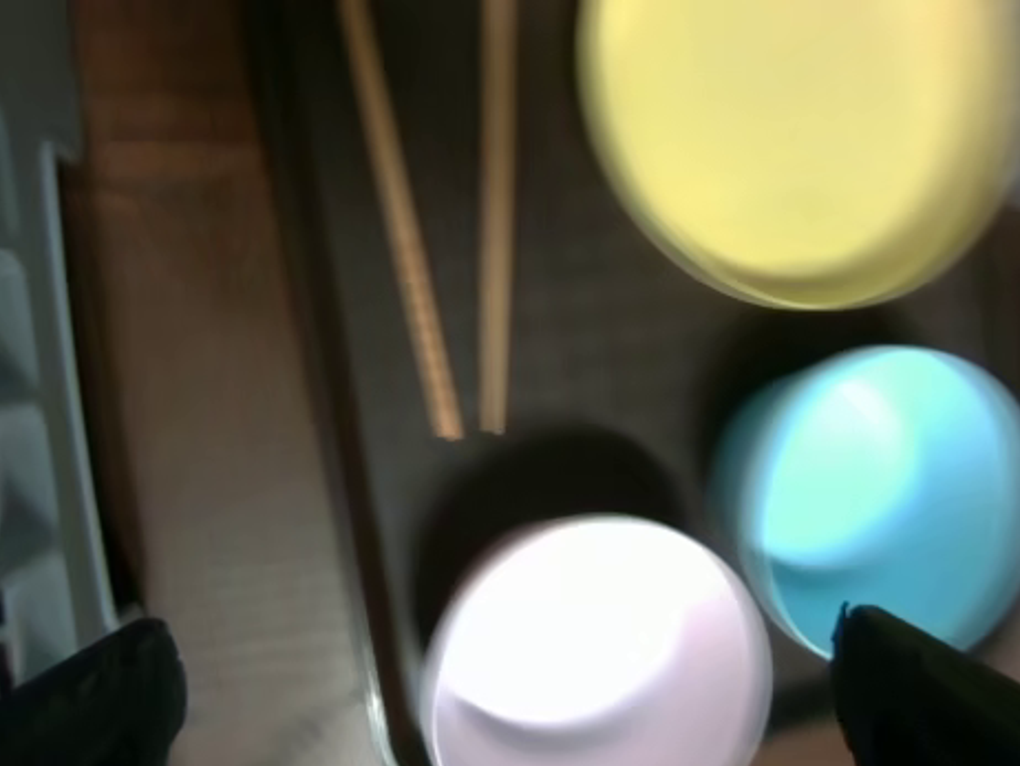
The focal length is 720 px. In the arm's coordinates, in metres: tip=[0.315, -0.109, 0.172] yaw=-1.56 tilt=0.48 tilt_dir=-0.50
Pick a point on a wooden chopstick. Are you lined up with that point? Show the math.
Wooden chopstick: at (365, 58)
Where the gripper would land: (373, 471)
Offset right in the picture ≈ -0.004 m
Offset up in the picture ≈ 0.148 m
Picture right, in the arm's axes = (cos(yaw), sin(yaw)) = (cos(-1.56), sin(-1.56)) = (0.011, -1.000)
Picture up, in the arm's axes = (-sin(yaw), cos(yaw)) = (1.000, 0.011)
Move = offset right · picture right + offset up · picture up = -0.004 · (0.011, -1.000) + 0.148 · (1.000, 0.011) = (0.148, 0.006) m
Goal = tip + move = (0.315, -0.109) + (0.148, 0.006) = (0.463, -0.103) m
Distance to move = √(0.148² + 0.006²) = 0.148 m
Lined up (within 0.02 m)? 0.148 ≥ 0.02, so no
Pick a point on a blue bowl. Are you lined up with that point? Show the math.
Blue bowl: at (875, 482)
Where the gripper would land: (373, 471)
Offset right in the picture ≈ 0.216 m
Offset up in the picture ≈ -0.009 m
Picture right, in the arm's axes = (cos(yaw), sin(yaw)) = (cos(-1.56), sin(-1.56)) = (0.011, -1.000)
Picture up, in the arm's axes = (-sin(yaw), cos(yaw)) = (1.000, 0.011)
Move = offset right · picture right + offset up · picture up = 0.216 · (0.011, -1.000) + (-0.009) · (1.000, 0.011) = (-0.007, -0.216) m
Goal = tip + move = (0.315, -0.109) + (-0.007, -0.216) = (0.308, -0.325) m
Distance to move = √((-0.007)² + (-0.216)²) = 0.216 m
Lined up (within 0.02 m)? 0.216 ≥ 0.02, so no
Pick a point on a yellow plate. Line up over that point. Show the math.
Yellow plate: at (806, 122)
Where the gripper would land: (373, 471)
Offset right in the picture ≈ 0.174 m
Offset up in the picture ≈ 0.141 m
Picture right, in the arm's axes = (cos(yaw), sin(yaw)) = (cos(-1.56), sin(-1.56)) = (0.011, -1.000)
Picture up, in the arm's axes = (-sin(yaw), cos(yaw)) = (1.000, 0.011)
Move = offset right · picture right + offset up · picture up = 0.174 · (0.011, -1.000) + 0.141 · (1.000, 0.011) = (0.143, -0.172) m
Goal = tip + move = (0.315, -0.109) + (0.143, -0.172) = (0.458, -0.281) m
Distance to move = √(0.143² + (-0.172)²) = 0.224 m
Already lined up (within 0.02 m)? 0.224 ≥ 0.02, so no
